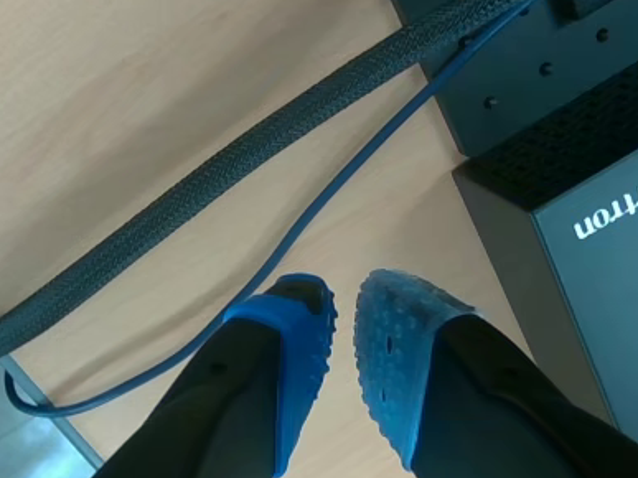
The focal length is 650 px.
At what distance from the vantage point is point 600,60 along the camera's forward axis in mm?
329

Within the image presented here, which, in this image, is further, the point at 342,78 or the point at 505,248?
the point at 505,248

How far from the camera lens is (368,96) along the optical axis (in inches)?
12.27

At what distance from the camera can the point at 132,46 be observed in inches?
11.02

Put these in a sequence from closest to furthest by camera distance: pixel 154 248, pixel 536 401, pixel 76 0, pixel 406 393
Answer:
pixel 536 401 < pixel 406 393 < pixel 76 0 < pixel 154 248

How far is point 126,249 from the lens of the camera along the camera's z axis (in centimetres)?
28.1

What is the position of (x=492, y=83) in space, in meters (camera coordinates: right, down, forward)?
(0.083, -0.075, 0.320)

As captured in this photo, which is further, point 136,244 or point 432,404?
point 136,244

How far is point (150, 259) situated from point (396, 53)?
0.483ft

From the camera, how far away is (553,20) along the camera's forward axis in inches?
12.47

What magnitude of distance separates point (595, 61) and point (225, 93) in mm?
183

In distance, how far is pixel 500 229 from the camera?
1.012 feet

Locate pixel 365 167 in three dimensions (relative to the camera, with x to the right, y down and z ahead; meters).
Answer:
(0.022, -0.035, 0.323)

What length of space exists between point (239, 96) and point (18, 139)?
9.9 centimetres

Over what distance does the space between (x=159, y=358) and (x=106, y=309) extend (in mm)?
38

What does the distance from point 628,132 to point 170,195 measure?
19.7 cm

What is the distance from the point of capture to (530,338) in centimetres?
35.8

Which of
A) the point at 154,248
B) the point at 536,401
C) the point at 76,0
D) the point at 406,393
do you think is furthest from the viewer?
the point at 154,248

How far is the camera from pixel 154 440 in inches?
2.85

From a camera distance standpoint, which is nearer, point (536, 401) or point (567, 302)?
point (536, 401)

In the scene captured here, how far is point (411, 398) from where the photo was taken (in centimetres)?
10.7

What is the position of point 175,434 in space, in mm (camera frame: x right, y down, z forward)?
(-17, 23, 74)

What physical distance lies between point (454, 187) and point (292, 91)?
0.10 meters
